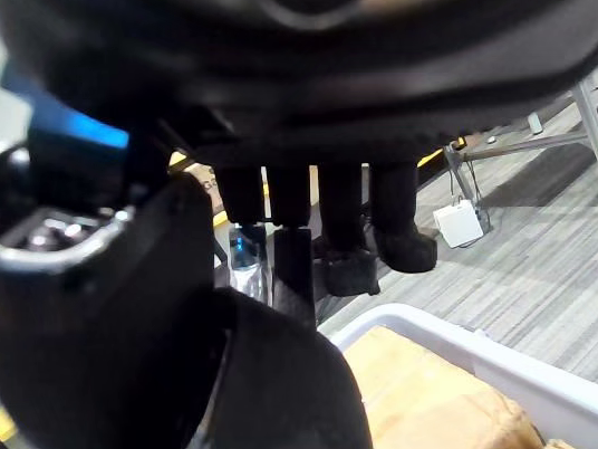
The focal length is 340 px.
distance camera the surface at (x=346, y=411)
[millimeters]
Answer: roughly 64 millimeters
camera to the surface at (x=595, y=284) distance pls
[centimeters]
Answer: roughly 97.6 centimeters
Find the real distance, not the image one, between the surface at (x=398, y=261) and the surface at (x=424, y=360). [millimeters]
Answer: roughly 180 millimeters
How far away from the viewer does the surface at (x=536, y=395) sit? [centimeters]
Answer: roughly 21.0 centimeters
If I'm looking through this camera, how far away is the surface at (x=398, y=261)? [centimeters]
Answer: roughly 13.4 centimeters
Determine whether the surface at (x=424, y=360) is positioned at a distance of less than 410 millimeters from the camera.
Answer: yes
